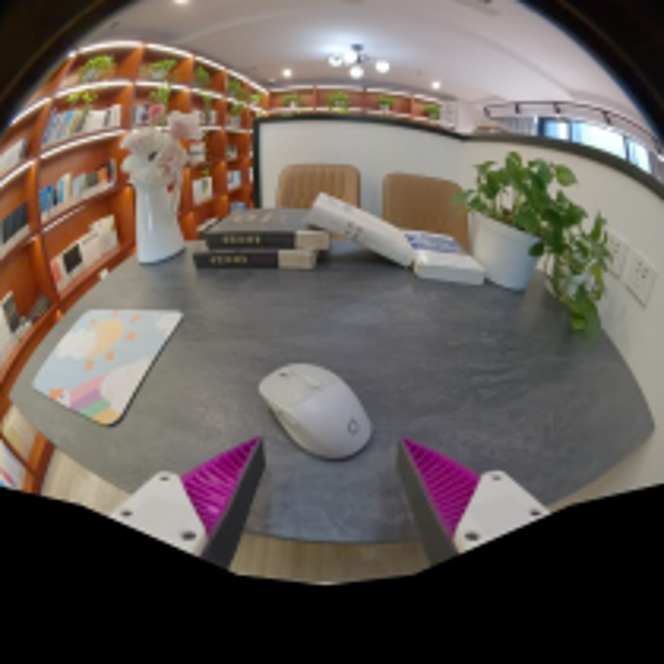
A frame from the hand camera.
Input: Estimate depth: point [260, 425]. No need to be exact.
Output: approx. 9 in
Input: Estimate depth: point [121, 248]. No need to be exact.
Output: approx. 54 in
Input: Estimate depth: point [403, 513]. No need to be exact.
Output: approx. 7 in
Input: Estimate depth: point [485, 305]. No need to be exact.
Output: approx. 16 in
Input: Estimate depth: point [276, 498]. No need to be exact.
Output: approx. 7 in
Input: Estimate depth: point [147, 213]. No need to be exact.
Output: approx. 18 in
